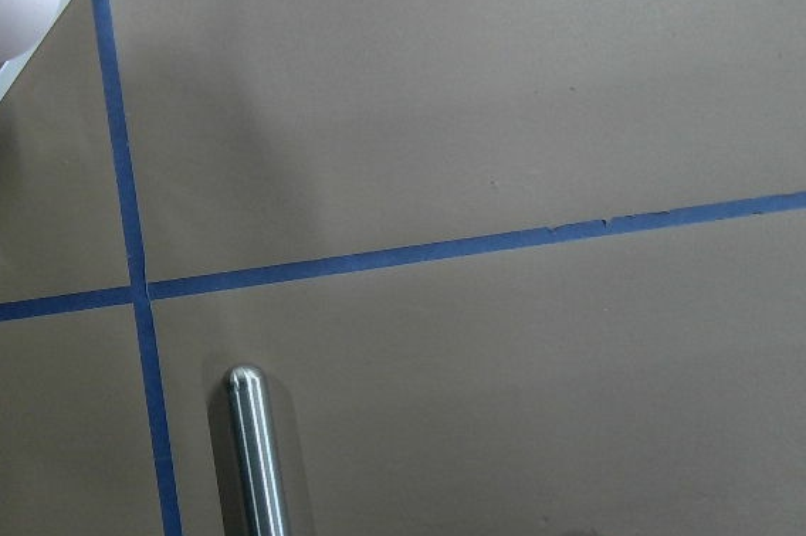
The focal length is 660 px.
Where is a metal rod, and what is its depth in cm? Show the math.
Pixel: (253, 421)
Edges: (244, 495), (281, 489)
Span in pixels = sqrt((281 - 244)^2 + (495 - 489)^2) = 37 px
True span ≈ 1.9 cm
Distance from the camera = focal length * true span / span in pixels = 660 * 1.9 / 37 = 33.9 cm
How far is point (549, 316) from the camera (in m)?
0.37
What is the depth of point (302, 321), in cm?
36.9
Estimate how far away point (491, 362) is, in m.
0.37
